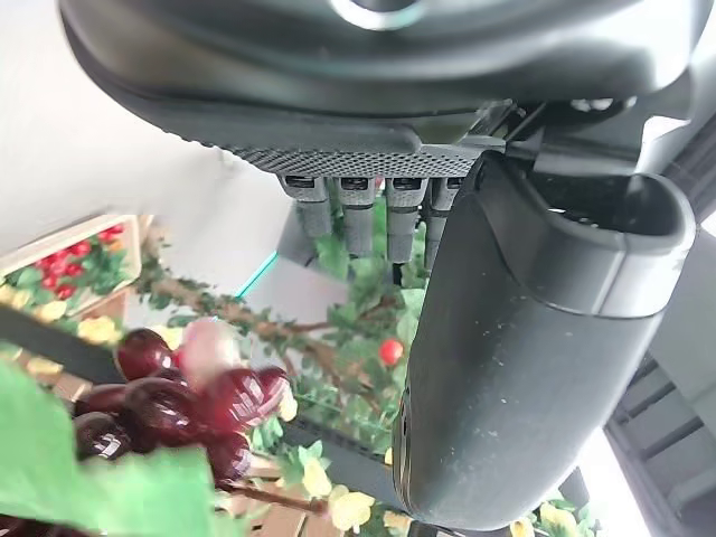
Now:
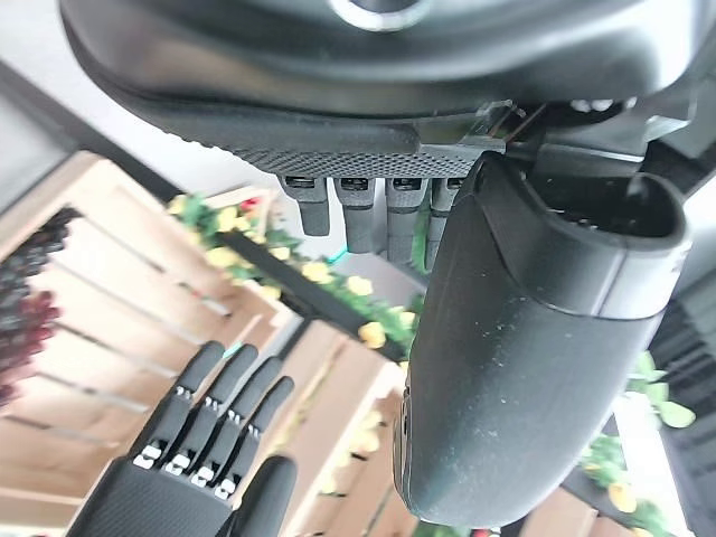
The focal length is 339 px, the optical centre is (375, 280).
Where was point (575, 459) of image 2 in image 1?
on the gripper
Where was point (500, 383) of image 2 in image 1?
on the gripper
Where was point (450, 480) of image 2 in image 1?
on the gripper
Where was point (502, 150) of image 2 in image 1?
on the gripper
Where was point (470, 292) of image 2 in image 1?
on the gripper
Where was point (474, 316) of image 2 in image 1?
on the gripper
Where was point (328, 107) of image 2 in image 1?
on the gripper
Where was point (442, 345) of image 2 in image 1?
on the gripper
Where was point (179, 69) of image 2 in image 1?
on the gripper
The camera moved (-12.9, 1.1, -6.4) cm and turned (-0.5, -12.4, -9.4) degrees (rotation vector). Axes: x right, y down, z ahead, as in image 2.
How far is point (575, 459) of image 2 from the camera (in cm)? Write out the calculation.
Match in image 1: it moves with the camera, so can't triangulate
Estimated depth ≈ 6.9 cm
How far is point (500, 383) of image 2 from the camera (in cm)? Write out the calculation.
Match in image 1: it moves with the camera, so can't triangulate
Estimated depth ≈ 6.2 cm
